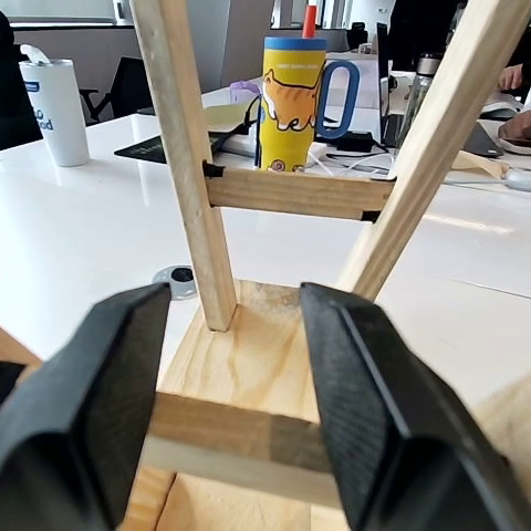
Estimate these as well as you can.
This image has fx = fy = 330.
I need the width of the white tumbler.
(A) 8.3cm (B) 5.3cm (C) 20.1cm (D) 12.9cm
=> (A)
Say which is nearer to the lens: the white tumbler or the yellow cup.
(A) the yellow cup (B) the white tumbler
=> (A)
